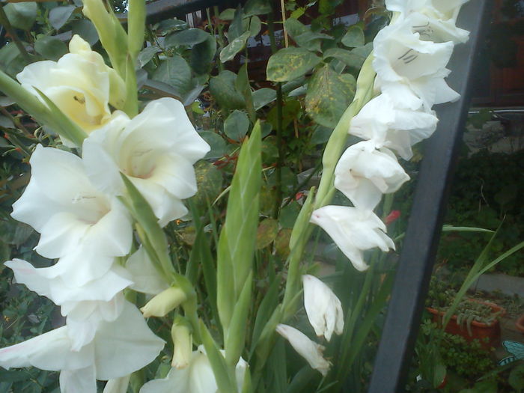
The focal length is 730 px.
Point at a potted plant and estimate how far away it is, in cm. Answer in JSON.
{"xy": [466, 315], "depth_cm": 213.4}
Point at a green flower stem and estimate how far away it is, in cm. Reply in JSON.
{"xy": [326, 180], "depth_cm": 64.5}
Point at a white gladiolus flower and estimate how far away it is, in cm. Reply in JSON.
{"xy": [72, 217], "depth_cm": 59.0}
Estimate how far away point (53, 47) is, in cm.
96.8
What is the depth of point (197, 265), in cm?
70.2
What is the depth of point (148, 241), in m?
0.58
